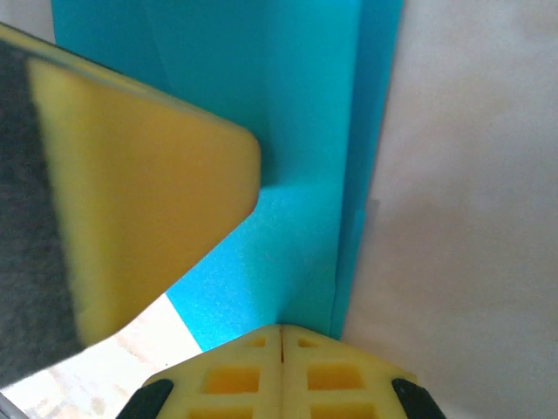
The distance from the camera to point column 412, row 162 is 6.5 cm.
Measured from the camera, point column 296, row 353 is 7.4 cm away.
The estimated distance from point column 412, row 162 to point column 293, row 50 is 3.1 cm.
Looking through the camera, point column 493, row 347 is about 6.8 cm away.
